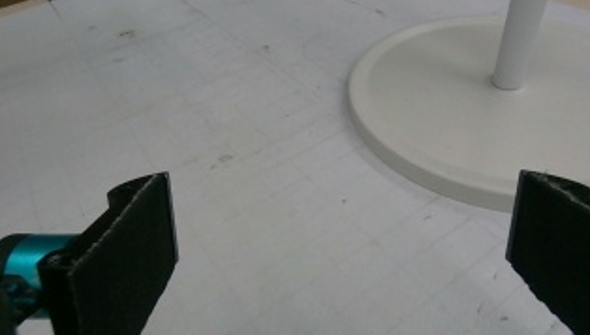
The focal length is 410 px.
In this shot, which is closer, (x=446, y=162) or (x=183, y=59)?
(x=446, y=162)

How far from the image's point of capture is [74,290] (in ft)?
0.20

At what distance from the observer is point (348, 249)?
7.90 inches

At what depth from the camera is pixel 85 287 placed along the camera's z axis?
0.07m

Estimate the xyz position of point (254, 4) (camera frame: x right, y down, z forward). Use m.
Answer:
(-0.043, -0.173, 0.439)

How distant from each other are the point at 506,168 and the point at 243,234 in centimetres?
14.3

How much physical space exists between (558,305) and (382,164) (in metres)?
0.16

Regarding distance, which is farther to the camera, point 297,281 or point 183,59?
point 183,59

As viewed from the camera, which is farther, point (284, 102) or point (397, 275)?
point (284, 102)

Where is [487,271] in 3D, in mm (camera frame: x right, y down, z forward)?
(87, 47, 183)

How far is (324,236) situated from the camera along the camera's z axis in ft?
0.68

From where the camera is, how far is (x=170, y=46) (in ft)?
1.27

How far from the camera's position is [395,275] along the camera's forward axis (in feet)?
0.61

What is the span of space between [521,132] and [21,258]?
0.24m

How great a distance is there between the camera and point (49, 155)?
11.12 inches

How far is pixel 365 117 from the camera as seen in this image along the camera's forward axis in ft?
0.84

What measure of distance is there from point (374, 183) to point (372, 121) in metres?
0.04

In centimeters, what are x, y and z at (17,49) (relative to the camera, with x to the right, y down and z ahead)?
(-28.3, -12.0, 41.9)

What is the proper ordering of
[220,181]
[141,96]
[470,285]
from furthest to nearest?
[141,96], [220,181], [470,285]

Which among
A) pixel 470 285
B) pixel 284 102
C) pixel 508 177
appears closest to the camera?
pixel 470 285

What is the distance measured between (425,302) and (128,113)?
0.25 meters

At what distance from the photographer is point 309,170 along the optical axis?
0.802 feet

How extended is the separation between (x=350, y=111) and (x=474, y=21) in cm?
15.0
